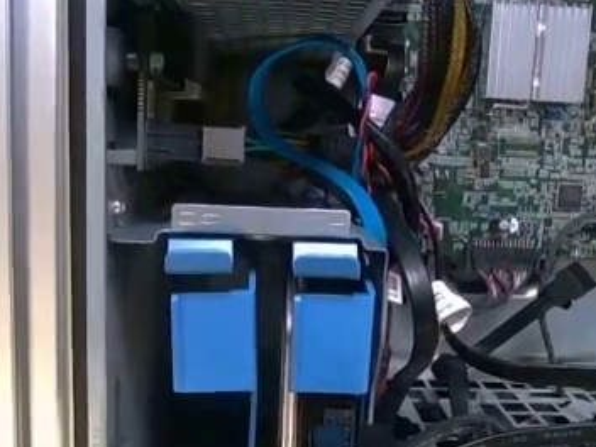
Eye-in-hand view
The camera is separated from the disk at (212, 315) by 16.6 cm.
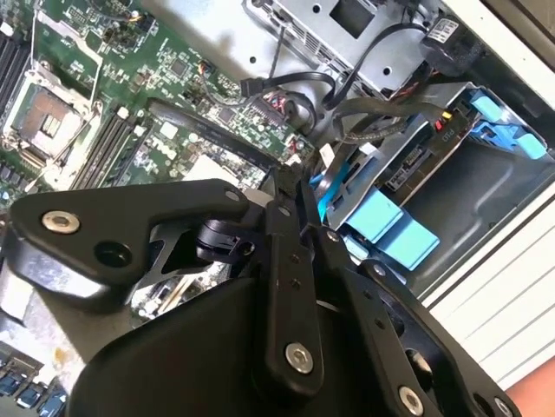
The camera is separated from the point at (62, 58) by 31.1 cm.
